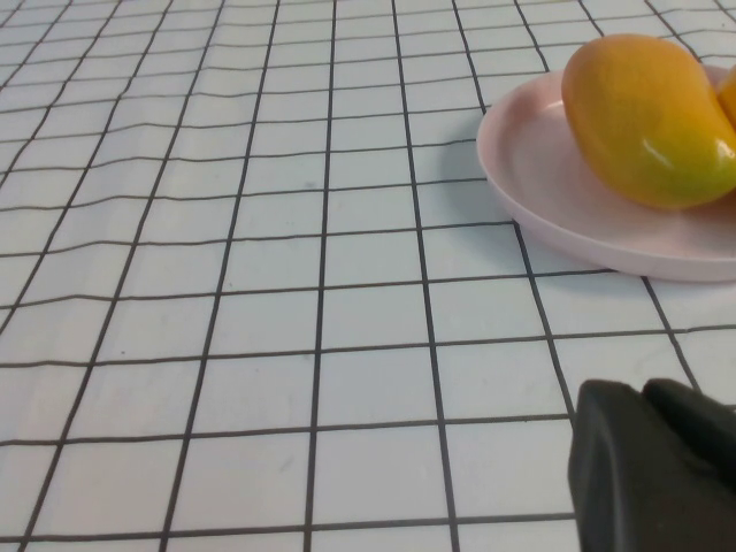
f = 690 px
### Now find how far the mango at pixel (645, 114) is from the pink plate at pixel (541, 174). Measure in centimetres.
6.4 cm

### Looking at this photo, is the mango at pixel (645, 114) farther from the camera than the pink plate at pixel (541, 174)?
nope

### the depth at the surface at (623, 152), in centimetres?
31.8 cm

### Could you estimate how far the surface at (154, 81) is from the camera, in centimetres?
49.3 cm

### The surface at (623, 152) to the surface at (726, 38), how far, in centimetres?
22.5 cm

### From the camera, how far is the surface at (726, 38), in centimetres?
47.1 cm

